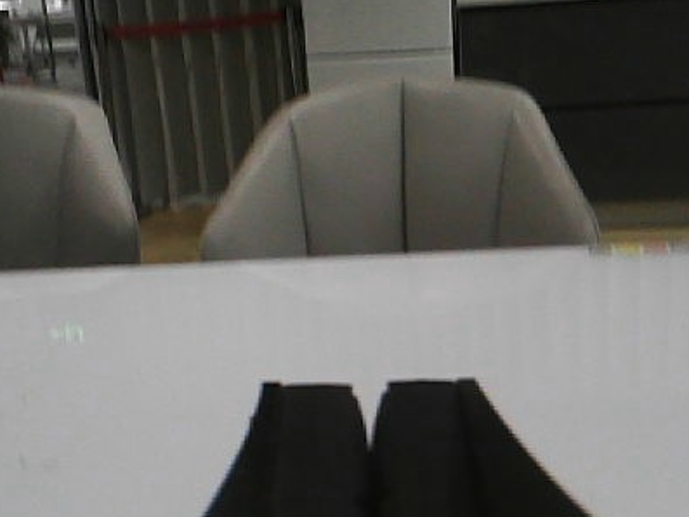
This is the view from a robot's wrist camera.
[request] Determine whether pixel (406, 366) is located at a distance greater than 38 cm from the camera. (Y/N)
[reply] Y.
